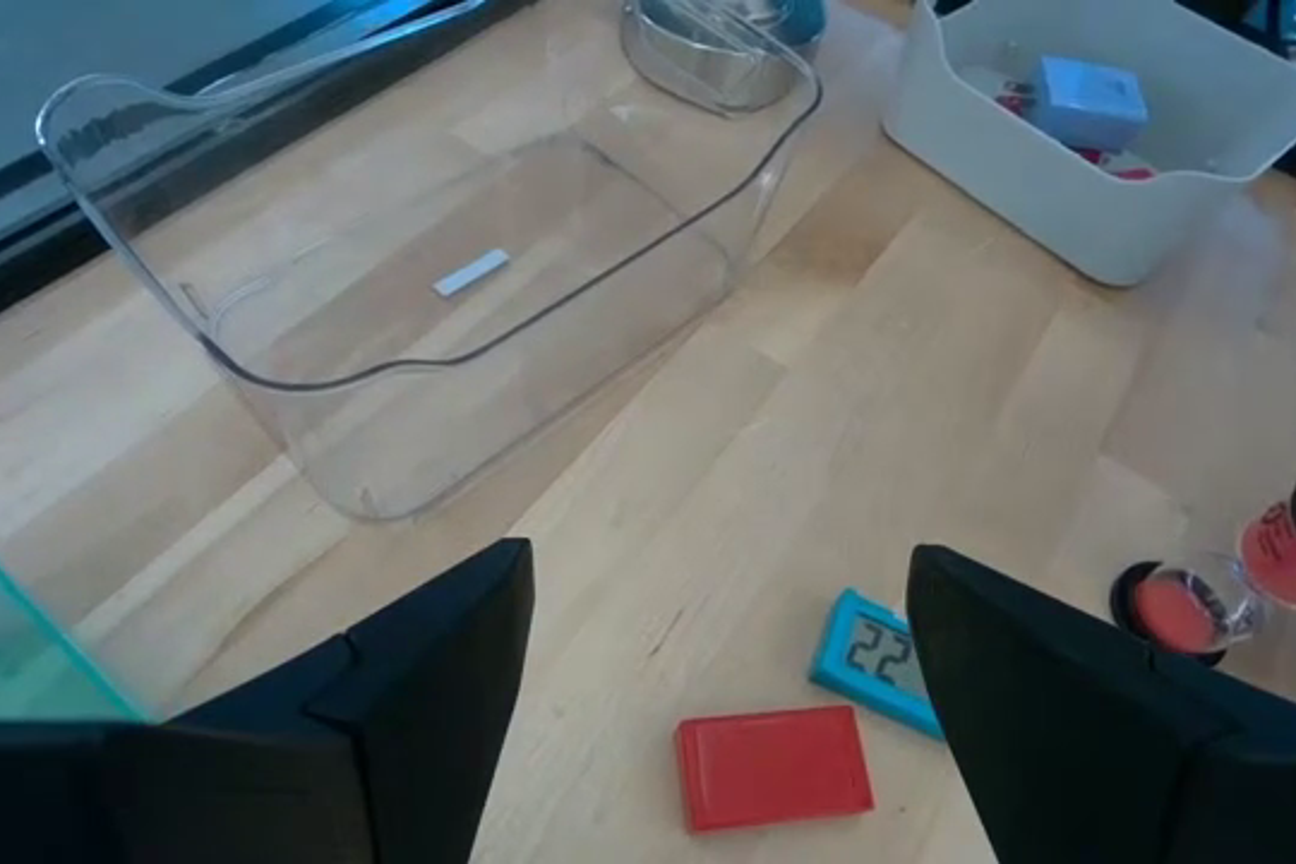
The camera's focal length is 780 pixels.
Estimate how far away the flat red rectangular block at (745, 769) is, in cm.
26.6
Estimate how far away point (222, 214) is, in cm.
38.3
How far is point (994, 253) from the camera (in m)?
0.43
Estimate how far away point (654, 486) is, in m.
0.33
